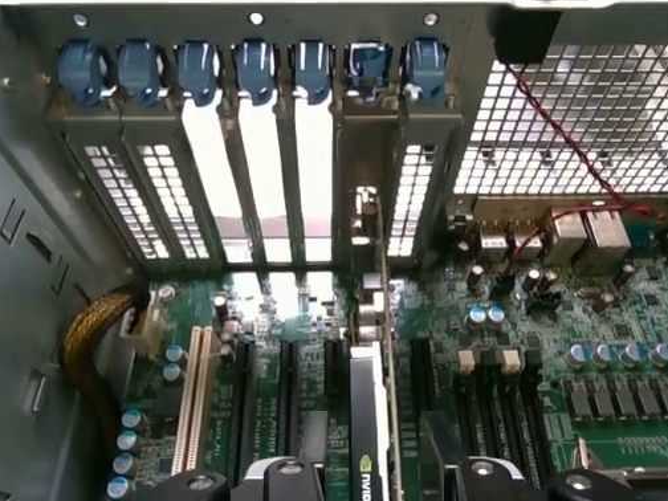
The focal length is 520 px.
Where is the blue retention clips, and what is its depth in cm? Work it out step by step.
Pixel: (251, 68)
Endpoints: (252, 38), (259, 106)
Size in the image = √((259 - 252)² + (106 - 38)²) = 68 px
True size ≈ 2.3 cm
Distance = focal length · true size / size in the image = 520 · 2.3 / 68 = 17.6 cm
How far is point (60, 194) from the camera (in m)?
0.197
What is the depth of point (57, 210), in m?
0.195
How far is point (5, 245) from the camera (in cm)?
16.4
